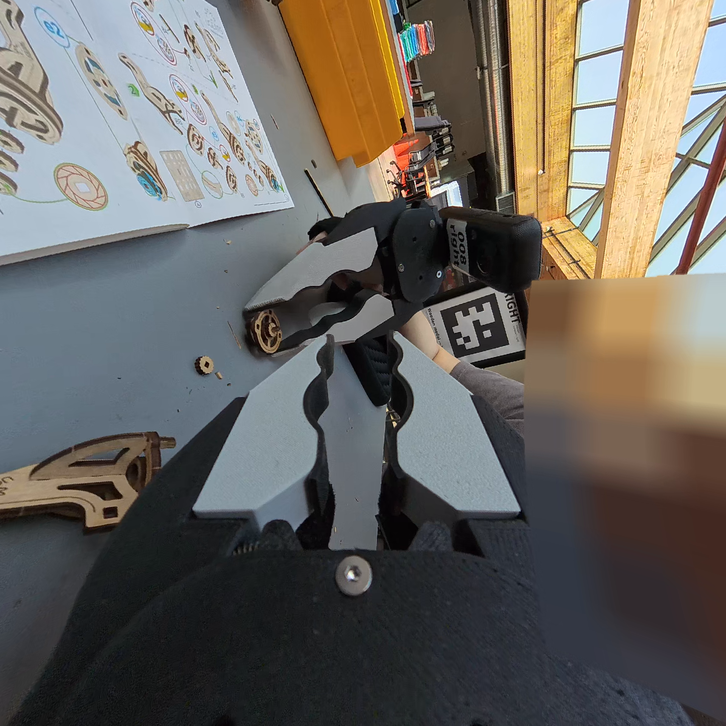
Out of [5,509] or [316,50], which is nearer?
[5,509]

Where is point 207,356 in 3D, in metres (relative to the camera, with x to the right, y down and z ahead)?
(-0.084, -0.004, 0.165)

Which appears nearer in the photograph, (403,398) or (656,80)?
(403,398)

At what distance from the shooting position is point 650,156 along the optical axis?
129.32 inches

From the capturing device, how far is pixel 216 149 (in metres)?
0.192

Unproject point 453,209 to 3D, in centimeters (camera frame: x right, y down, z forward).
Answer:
(7.2, -12.1, 24.1)

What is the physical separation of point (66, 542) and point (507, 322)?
2.946 feet

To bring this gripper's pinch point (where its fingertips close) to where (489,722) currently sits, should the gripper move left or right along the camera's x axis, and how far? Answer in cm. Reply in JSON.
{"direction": "right", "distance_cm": 1.6}

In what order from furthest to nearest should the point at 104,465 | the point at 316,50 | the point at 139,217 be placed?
the point at 316,50 → the point at 139,217 → the point at 104,465

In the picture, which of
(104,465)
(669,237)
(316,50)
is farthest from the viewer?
(669,237)

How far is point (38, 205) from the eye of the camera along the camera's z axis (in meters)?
0.096

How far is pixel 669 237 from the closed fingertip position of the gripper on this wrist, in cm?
673.6

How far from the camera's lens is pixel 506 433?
0.267ft

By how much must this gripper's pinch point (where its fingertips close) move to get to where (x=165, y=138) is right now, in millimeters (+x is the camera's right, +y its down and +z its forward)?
(-103, -103, 6)

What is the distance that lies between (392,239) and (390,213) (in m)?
0.018

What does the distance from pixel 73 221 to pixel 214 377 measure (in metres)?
0.086

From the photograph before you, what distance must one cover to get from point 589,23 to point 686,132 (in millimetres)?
2227

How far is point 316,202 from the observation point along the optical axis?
0.350 m

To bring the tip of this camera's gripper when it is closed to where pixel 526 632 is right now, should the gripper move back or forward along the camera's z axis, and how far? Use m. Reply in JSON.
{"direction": "back", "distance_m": 0.109}

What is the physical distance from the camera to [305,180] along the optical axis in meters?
0.334

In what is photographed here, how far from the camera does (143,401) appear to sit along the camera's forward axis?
128 mm

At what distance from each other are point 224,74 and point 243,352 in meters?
0.214

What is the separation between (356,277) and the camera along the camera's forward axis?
25.8cm

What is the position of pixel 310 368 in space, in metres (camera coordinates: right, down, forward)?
(-0.019, 0.002, 0.108)

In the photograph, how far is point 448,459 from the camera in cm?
7.4

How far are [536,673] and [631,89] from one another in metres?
4.756

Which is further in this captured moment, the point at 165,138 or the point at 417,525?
the point at 165,138
